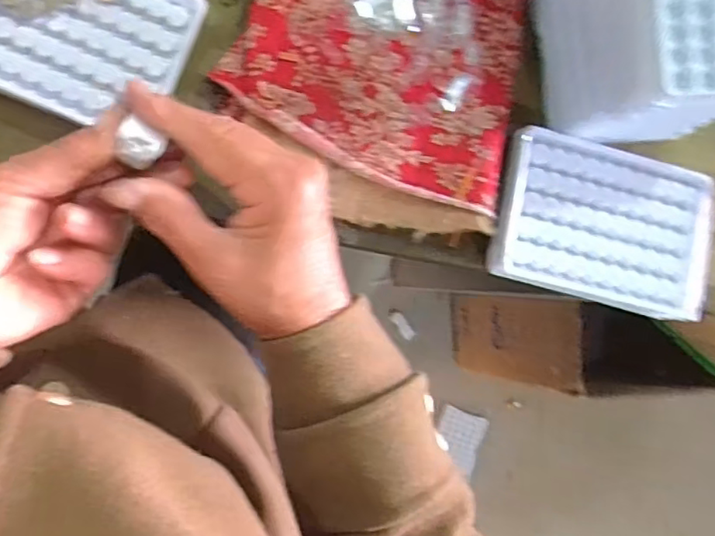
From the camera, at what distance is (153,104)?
0.801ft

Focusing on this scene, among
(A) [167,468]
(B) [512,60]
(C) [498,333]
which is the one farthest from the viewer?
(C) [498,333]

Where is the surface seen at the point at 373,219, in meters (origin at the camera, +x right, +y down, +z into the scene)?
(0.008, -0.029, 0.363)

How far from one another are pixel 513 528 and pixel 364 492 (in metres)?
1.29

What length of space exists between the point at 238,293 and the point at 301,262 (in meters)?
0.03

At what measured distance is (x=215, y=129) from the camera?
0.804ft

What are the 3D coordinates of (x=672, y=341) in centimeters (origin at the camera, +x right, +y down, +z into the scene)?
(47.5, 11.2, 101.5)

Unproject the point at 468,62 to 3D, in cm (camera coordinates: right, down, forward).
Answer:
(6.5, -12.5, 37.6)

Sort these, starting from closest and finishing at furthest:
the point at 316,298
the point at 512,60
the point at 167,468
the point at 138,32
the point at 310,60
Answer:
the point at 167,468 → the point at 316,298 → the point at 138,32 → the point at 310,60 → the point at 512,60

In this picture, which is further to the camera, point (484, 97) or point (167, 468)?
point (484, 97)

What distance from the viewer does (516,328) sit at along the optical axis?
3.247 feet

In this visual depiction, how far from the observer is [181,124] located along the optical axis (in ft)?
0.80

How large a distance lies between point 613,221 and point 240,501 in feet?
0.92

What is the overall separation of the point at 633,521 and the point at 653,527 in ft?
0.11

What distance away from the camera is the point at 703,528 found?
1182mm

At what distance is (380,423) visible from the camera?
0.909 ft

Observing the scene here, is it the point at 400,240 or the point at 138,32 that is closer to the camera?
the point at 138,32

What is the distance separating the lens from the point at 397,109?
1.191ft

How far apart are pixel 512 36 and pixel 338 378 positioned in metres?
0.24

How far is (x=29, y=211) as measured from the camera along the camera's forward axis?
22.9 cm

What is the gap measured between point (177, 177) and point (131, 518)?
0.465ft

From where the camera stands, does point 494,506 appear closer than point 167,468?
No

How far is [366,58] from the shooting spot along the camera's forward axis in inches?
14.08
